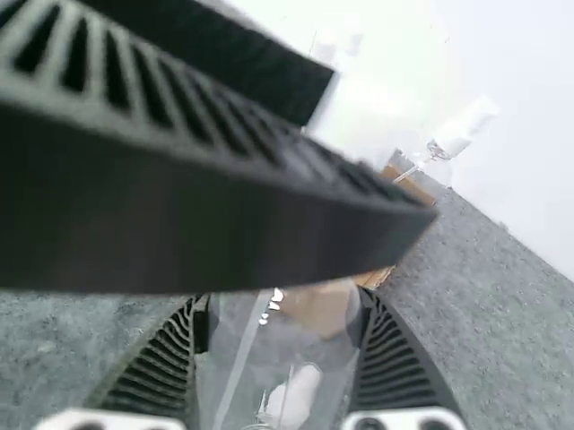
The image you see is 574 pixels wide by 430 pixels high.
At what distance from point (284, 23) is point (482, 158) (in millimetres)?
311

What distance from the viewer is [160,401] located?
0.267 ft

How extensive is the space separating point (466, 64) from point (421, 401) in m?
0.435

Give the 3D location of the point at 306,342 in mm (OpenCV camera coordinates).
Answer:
(3, 31, 100)

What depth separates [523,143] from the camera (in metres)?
0.431

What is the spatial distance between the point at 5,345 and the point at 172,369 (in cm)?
16.8

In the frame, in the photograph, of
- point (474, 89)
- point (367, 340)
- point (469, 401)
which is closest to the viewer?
point (367, 340)

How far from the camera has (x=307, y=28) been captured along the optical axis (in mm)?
530

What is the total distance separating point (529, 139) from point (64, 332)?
44.7 centimetres

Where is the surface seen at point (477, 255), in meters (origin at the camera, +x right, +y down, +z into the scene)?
(0.187, 0.041, 0.416)

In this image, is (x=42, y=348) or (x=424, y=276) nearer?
(x=42, y=348)

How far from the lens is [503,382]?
0.311 metres

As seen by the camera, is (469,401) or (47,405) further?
(469,401)

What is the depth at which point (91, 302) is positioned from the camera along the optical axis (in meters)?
0.236

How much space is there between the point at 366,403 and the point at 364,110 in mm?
481

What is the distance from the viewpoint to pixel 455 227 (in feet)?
1.435

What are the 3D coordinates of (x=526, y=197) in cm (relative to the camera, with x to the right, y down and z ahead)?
(25.5, -2.0, 44.8)

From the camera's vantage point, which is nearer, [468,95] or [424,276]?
[424,276]

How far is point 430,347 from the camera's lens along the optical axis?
307 millimetres

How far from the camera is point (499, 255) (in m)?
0.430

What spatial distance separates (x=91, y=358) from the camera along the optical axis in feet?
0.706

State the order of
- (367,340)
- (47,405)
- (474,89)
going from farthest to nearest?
(474,89) > (47,405) > (367,340)

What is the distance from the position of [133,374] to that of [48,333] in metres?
0.165
